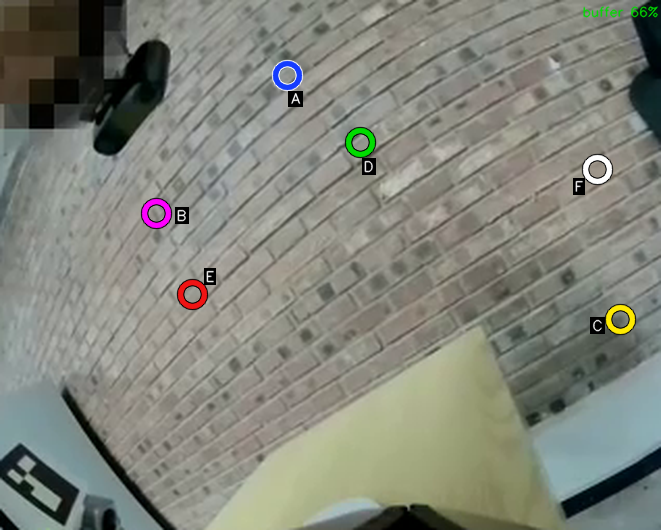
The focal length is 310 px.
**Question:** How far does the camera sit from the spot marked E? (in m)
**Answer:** Roughly 0.974 m.

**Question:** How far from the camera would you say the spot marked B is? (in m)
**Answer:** Roughly 1.006 m.

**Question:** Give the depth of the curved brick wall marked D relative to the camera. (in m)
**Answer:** Roughly 0.785 m.

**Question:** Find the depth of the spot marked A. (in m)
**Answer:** Roughly 0.844 m.

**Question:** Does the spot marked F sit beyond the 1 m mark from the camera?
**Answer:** No.

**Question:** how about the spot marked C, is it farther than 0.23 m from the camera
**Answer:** Yes.

